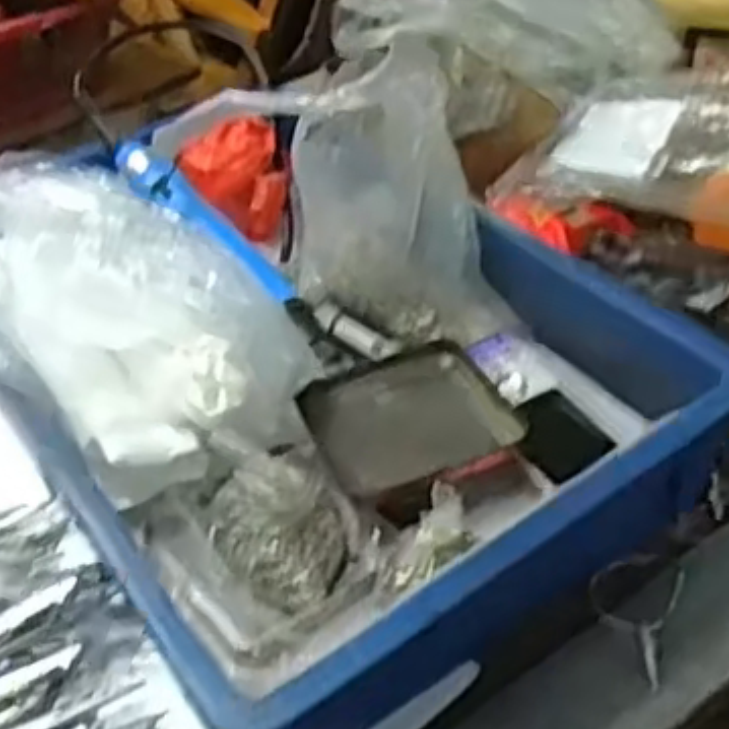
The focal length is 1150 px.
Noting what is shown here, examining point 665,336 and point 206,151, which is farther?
point 206,151

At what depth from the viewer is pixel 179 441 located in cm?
57.0

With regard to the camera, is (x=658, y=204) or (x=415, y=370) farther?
(x=658, y=204)

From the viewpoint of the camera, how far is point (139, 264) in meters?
0.56

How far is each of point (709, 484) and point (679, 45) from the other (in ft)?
1.28

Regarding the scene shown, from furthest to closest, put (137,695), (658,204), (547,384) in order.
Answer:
(658,204), (547,384), (137,695)

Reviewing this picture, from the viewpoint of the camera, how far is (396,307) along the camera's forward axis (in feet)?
2.23

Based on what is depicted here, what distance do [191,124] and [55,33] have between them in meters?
0.60

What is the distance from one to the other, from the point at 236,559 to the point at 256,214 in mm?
279

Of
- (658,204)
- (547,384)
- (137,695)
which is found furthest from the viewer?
(658,204)

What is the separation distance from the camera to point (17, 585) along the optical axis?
0.54 metres

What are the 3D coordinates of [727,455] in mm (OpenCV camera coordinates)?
(186, 45, 622)

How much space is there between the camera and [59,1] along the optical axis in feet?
3.65

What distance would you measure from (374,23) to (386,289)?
0.46 metres

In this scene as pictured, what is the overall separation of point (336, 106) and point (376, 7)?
1.629 ft

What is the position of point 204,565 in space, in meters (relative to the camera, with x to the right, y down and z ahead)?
(-0.076, 0.093, 0.550)

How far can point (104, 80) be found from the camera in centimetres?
122.6

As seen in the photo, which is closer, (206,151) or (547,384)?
(547,384)

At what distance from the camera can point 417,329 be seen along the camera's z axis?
2.200ft

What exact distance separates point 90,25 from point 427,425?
75.0 cm

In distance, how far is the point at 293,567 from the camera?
1.744ft

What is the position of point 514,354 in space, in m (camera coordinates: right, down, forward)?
(0.082, -0.007, 0.648)

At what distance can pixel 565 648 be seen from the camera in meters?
0.56
